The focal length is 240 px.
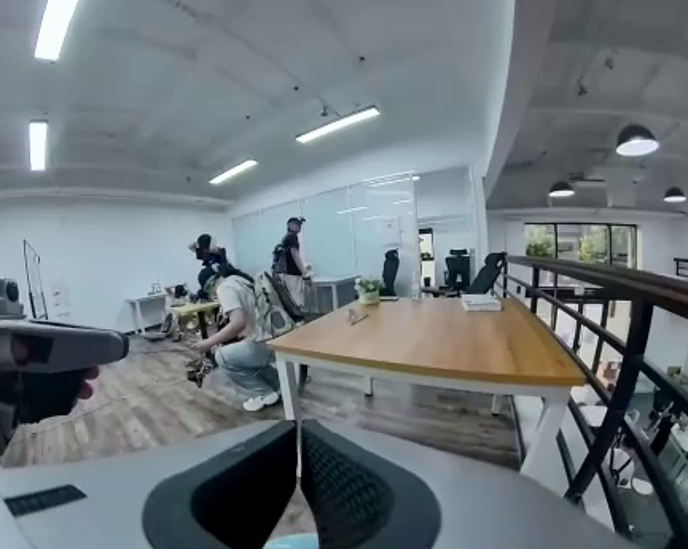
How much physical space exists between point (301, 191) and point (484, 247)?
11.395 feet

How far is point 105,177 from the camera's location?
3.04 m

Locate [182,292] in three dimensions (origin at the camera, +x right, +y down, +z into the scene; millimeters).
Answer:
(-2828, 258, 3649)

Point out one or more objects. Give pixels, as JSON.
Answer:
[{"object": "dustpan", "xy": [293, 543]}]

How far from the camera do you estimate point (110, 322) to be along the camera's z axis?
326.9cm

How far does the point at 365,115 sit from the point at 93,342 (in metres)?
3.51

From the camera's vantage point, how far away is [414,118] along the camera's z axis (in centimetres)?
363.7

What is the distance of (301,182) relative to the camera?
476.8 centimetres

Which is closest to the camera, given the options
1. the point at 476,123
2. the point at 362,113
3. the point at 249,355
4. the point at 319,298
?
the point at 249,355

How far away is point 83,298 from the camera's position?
285.7 centimetres

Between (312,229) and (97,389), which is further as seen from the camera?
(312,229)

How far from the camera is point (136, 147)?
11.237 ft

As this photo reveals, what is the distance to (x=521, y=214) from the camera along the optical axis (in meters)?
5.43

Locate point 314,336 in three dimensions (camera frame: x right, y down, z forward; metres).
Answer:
(-0.118, 0.255, 0.960)

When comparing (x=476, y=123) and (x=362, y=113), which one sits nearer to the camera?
(x=362, y=113)

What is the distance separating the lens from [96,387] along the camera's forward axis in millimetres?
1611

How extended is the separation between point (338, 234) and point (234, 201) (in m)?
3.10

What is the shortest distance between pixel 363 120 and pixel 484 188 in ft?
7.60
